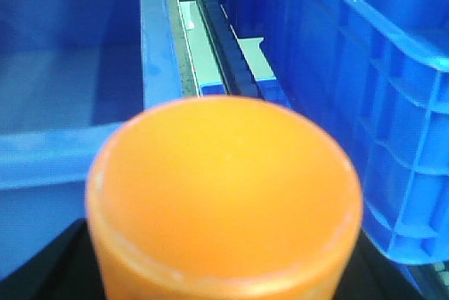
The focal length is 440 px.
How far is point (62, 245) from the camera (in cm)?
8.7
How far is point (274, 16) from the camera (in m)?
0.563
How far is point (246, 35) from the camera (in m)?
0.673
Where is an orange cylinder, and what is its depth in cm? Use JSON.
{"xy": [223, 212], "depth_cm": 7.3}
